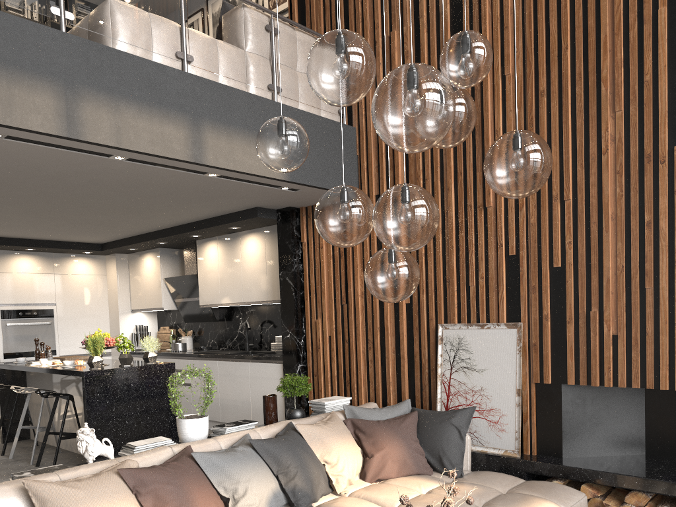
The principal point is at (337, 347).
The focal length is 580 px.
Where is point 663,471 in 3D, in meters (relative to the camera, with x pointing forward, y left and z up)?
(3.79, -2.14, -0.81)

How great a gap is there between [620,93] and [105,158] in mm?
3383

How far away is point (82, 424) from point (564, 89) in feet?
17.0

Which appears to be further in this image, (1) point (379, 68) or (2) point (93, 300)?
(2) point (93, 300)

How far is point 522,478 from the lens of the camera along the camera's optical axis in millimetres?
4218

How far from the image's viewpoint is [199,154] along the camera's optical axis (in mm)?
4009

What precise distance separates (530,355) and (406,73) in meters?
3.13

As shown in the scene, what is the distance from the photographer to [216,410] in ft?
22.3

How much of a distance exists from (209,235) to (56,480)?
171 inches

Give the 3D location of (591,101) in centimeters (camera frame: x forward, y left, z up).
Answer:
(387, -170, 165)

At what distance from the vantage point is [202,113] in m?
4.03

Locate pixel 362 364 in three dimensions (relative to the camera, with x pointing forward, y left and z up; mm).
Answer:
(5388, -225, -160)

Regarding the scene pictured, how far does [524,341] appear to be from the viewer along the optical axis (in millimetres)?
4301

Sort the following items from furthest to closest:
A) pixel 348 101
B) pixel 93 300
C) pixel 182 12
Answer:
1. pixel 93 300
2. pixel 182 12
3. pixel 348 101

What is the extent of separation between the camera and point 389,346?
5.14m

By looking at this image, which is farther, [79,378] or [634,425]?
[79,378]

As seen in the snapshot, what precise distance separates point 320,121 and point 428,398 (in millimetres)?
2516

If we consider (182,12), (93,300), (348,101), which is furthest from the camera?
(93,300)

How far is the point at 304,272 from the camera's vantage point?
581cm

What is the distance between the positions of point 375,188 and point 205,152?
66.2 inches

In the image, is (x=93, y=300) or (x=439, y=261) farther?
(x=93, y=300)

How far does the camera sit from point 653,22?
3.61m

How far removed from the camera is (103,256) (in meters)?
8.37
